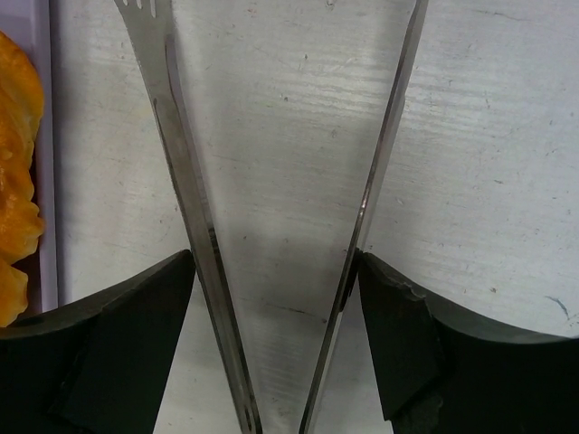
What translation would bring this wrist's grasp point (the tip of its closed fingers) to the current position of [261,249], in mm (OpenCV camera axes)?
(-6, -4, 11)

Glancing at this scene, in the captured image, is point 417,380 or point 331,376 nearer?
point 417,380

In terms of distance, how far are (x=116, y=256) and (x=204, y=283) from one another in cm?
4.7

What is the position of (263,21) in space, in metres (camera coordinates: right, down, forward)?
(-0.010, -0.079, 0.139)

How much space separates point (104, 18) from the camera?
14.9 centimetres

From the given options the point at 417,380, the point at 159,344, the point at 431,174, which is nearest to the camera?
the point at 417,380

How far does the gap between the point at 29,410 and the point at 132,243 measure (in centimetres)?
11.6

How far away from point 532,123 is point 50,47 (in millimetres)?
202

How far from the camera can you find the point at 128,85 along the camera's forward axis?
0.505ft

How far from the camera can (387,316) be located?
0.11 meters

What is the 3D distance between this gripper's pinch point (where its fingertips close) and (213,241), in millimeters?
33

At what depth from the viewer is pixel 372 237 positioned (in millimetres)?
151

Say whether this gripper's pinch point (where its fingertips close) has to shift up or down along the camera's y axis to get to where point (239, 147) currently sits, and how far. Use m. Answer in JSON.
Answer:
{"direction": "up", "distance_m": 0.048}

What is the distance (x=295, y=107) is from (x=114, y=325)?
103 mm

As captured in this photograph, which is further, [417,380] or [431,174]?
[431,174]

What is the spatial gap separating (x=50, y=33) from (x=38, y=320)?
13.8 cm

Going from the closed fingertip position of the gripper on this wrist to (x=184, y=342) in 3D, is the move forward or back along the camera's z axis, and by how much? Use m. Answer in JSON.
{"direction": "forward", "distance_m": 0.030}

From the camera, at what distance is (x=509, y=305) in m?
0.15

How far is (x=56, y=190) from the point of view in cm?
17.2

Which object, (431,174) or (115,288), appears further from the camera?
(431,174)

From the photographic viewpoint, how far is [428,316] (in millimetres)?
83

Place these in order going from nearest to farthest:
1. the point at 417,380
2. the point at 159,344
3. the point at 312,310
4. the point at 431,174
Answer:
1. the point at 417,380
2. the point at 159,344
3. the point at 431,174
4. the point at 312,310

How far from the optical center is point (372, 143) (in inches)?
5.59

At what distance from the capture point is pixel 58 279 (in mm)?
183

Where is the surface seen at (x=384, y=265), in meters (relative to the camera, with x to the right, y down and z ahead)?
(0.034, 0.016, 0.128)

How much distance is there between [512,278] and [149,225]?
0.16m

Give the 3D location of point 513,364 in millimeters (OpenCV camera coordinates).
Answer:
(31, 20, 49)
